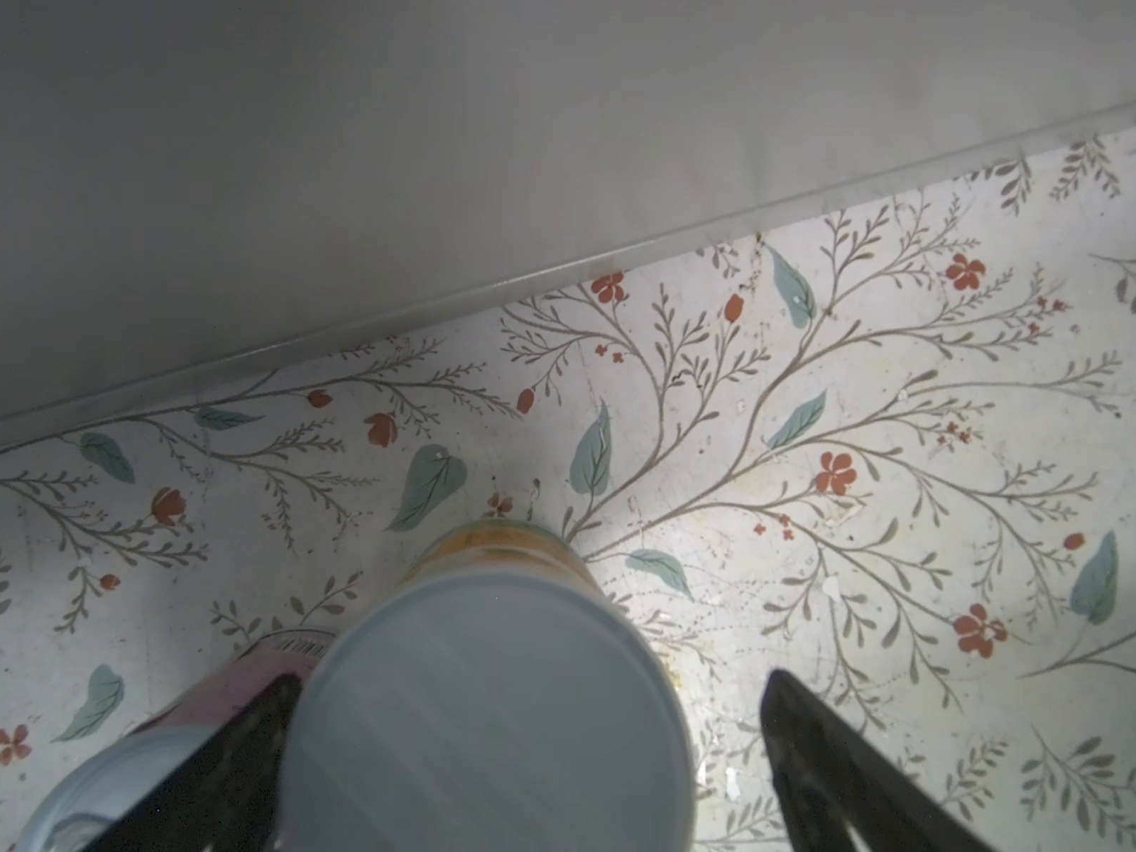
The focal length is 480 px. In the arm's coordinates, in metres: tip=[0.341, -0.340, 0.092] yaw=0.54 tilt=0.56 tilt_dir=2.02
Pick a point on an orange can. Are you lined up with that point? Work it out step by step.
Orange can: pixel (498, 745)
Spot straight below the gripper: (527, 703)
Offset right in the picture ≈ -0.006 m
Offset up in the picture ≈ -0.002 m
Picture right, in the arm's axes = (cos(yaw), sin(yaw)) = (cos(0.54), sin(0.54)) = (0.858, 0.514)
Picture up, in the arm's axes = (-sin(yaw), cos(yaw)) = (-0.514, 0.858)
Move = offset right × picture right + offset up × picture up = -0.006 × (0.858, 0.514) + (-0.002) × (-0.514, 0.858) = (-0.004, -0.005) m
Goal = tip + move = (0.341, -0.340) + (-0.004, -0.005) = (0.337, -0.345) m
Distance to move = √((-0.004)² + (-0.005)²) = 0.006 m
Lined up (within 0.02 m)? 0.006 < 0.02, so yes
